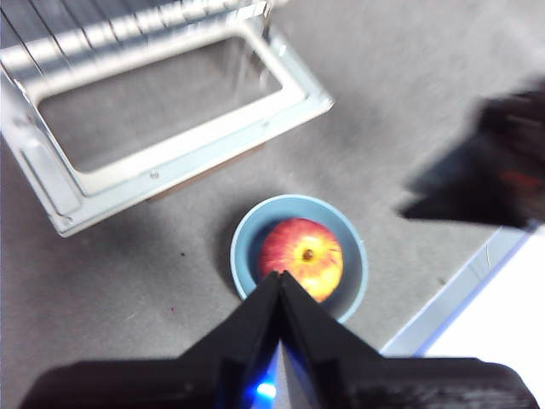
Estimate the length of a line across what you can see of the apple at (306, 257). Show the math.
Actual size ≈ 7.1 cm
Endpoints: (264, 239), (342, 272)
Size in the image = √((342 - 264)² + (272 - 239)²) = 85 px
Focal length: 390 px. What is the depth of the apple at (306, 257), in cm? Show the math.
Depth = focal length × actual size / size in the image = 390 × 7.1 / 85 = 32.6 cm
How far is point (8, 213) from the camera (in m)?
0.333
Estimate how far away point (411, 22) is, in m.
0.579
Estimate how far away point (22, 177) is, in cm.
34.8
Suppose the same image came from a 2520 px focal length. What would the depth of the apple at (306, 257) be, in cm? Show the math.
Depth = focal length × actual size / size in the image = 2520 × 7.1 / 85 = 210.5 cm
